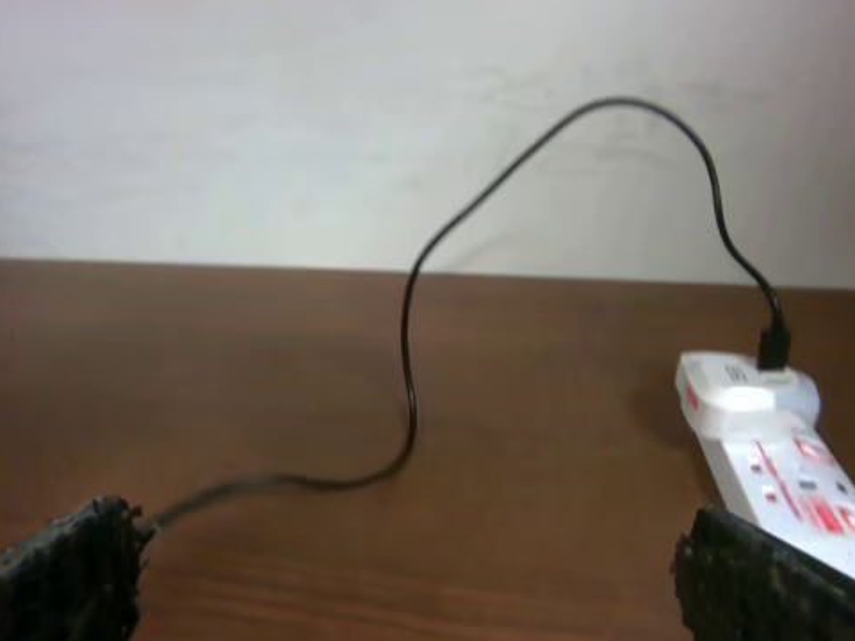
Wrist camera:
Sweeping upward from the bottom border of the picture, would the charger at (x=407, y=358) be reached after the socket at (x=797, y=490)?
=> yes
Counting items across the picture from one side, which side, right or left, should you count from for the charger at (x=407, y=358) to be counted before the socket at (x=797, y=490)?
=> left
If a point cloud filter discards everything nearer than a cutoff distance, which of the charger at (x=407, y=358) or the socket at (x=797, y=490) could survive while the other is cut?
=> the charger
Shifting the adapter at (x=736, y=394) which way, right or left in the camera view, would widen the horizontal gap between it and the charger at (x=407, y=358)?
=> right
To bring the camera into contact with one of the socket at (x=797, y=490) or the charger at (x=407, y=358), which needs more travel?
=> the charger
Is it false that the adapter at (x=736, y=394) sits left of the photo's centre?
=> yes
